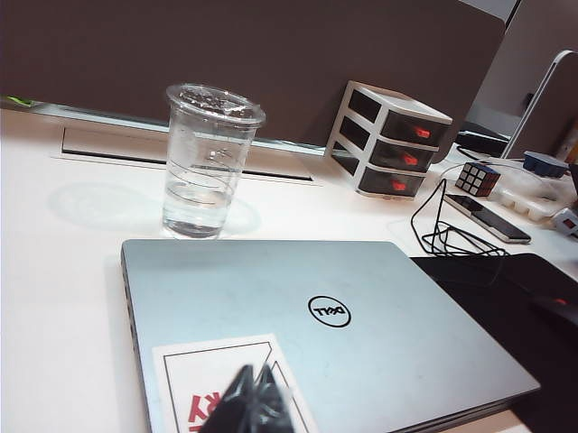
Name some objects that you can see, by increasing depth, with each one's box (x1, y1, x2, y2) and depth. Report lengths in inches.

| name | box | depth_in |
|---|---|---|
| silver dell laptop | [122, 240, 539, 433] | 13.4 |
| clear plastic cup | [163, 84, 266, 238] | 14.4 |
| black mouse pad | [413, 253, 578, 433] | 20.7 |
| black cable | [410, 179, 509, 287] | 24.3 |
| small plastic drawer organizer | [325, 81, 452, 198] | 26.3 |
| smartphone | [444, 194, 531, 244] | 28.9 |
| white egg carton | [489, 159, 576, 222] | 34.6 |
| dark blue container | [523, 151, 568, 179] | 35.1 |
| rubik's cube | [455, 162, 500, 197] | 35.1 |

